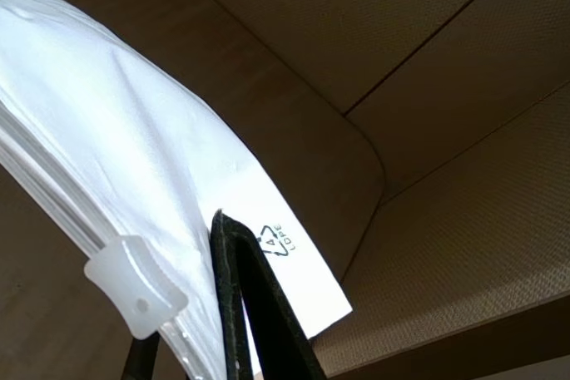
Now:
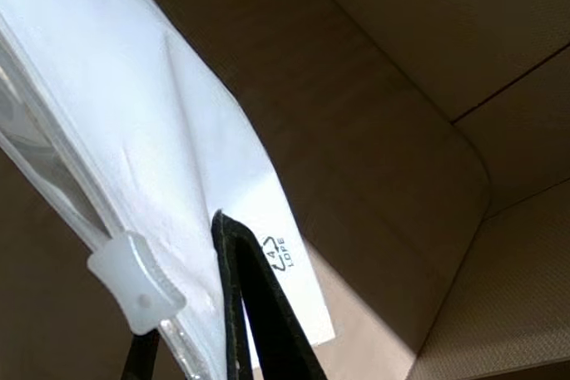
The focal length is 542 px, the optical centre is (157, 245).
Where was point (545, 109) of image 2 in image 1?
[424, 93]
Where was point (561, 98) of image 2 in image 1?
[436, 82]
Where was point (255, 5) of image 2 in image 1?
[134, 12]
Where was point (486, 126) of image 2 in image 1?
[375, 114]
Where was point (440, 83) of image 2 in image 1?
[327, 76]
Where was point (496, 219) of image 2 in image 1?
[389, 204]
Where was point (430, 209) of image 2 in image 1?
[324, 200]
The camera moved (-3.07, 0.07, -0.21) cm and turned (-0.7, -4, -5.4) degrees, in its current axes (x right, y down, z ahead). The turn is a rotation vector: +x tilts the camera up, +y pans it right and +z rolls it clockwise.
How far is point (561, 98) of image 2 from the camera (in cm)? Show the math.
Match in image 1: (436, 82)
Lens distortion: small
Without the rotation = (436, 82) rotated by (0.7, 4, 5.4) degrees = (502, 98)
Disparity in x = 502 - 561 = -59 px
Pixels from centre = 502 - 157 = 345 px
Depth = (focal length * move right - pixels from centre * move ahead) / disparity = (542 * (-3.07) - 345 * (-0.21)) / (-59) = (-1663.94 - (-72.45)) / (-59) = -1591.49 / (-59) = 27.0 cm
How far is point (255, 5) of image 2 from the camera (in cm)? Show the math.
Match in image 1: (134, 12)
Lens distortion: small
Without the rotation = (134, 12) rotated by (0.7, 4, 5.4) degrees = (194, 5)
Disparity in x = 194 - 255 = -61 px
Pixels from centre = 194 - 157 = 37 px
Depth = (focal length * move right - pixels from centre * move ahead) / disparity = (542 * (-3.07) - 37 * (-0.21)) / (-61) = (-1663.94 - (-7.77)) / (-61) = -1656.17 / (-61) = 27.2 cm
